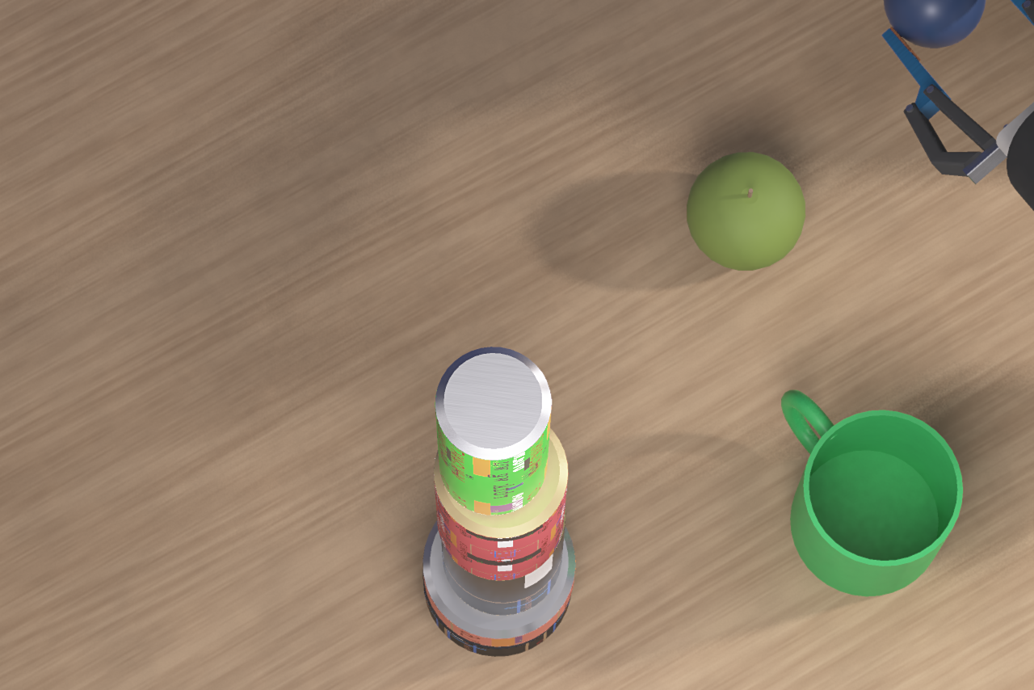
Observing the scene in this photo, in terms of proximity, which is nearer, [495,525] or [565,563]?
[495,525]

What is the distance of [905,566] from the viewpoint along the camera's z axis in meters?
2.012

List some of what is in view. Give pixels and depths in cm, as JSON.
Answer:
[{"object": "can", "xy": [493, 430], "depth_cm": 165.3}]

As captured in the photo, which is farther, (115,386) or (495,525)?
(115,386)

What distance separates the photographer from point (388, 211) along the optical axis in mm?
2145

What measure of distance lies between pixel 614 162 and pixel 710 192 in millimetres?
86

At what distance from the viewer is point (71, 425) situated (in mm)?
2112

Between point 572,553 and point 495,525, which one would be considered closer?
point 495,525

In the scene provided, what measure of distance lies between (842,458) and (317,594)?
0.313 m

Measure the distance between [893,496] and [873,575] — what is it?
85mm

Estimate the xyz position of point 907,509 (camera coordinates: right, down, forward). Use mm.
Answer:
(225, 95, 2098)

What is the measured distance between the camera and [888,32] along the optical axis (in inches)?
79.74

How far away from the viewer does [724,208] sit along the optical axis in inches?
82.01

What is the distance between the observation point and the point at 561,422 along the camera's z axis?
2114mm

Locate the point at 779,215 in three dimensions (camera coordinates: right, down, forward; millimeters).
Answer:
(151, -74, 2085)

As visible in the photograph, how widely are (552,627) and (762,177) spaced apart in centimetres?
28.4

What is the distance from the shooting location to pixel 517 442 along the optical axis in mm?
1652

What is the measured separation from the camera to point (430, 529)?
209.8cm
